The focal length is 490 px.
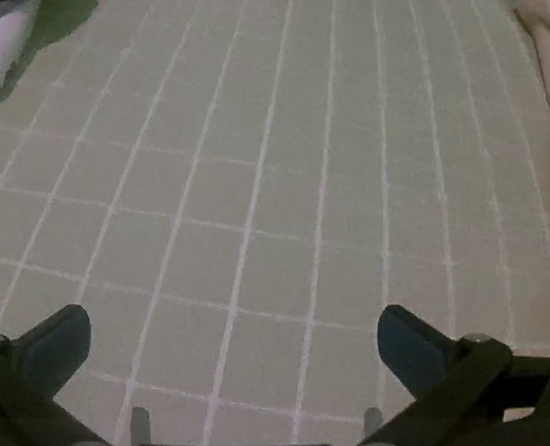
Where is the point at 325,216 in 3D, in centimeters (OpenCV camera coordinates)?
(2.8, -0.4, 27.4)

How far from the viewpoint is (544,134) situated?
34.0 centimetres

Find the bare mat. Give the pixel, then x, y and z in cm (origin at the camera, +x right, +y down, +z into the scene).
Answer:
(235, 112), at (-2.5, -7.1, 31.4)

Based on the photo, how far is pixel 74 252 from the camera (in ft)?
0.798

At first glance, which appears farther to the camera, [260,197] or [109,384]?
[260,197]

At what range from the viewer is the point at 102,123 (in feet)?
0.973

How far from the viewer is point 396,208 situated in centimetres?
28.2

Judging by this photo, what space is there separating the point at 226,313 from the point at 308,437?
0.071 meters

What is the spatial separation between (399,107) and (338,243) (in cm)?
12.7

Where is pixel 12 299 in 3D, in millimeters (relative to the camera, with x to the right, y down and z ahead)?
(-131, 41, 222)

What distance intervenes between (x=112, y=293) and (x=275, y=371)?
87mm

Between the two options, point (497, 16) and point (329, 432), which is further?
point (497, 16)

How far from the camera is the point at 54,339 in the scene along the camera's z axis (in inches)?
4.09

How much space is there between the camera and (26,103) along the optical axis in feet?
0.983

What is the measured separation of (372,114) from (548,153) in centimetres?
14.1

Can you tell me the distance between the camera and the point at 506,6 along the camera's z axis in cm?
45.6

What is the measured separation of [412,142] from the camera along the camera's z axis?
1.035 feet

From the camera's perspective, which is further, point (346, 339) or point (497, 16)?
point (497, 16)
